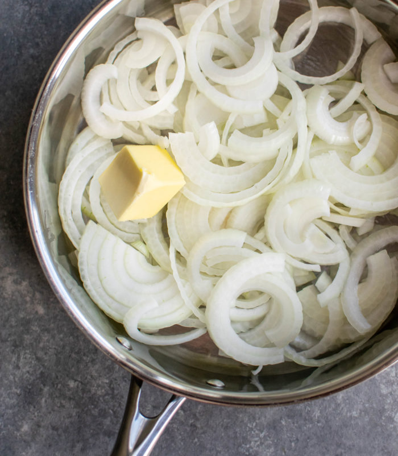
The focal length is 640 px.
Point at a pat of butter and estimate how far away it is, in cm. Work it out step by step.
Location: (140, 182)
Opposite edges: (107, 202), (173, 161)
Size in pixels = √((173 - 107)² + (202 - 161)²) = 78 px
Actual size ≈ 4.7 cm
Depth = focal length × actual size / size in pixels = 640 × 4.7 / 78 = 38.6 cm
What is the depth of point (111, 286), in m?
0.408
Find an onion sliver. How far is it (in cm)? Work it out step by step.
Location: (230, 295)
Opposite edges: (240, 361), (265, 254)
Size in pixels = √((265 - 240)² + (361 - 254)²) = 110 px
Actual size ≈ 6.9 cm
Depth = focal length × actual size / size in pixels = 640 × 6.9 / 110 = 40.1 cm
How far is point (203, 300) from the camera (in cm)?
40.8
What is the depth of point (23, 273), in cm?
43.2
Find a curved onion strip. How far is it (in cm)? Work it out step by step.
Location: (128, 280)
Opposite edges: (82, 239), (181, 319)
Size in pixels = √((181 - 82)² + (319 - 239)²) = 127 px
Actual size ≈ 8.1 cm
Depth = focal length × actual size / size in pixels = 640 × 8.1 / 127 = 40.8 cm
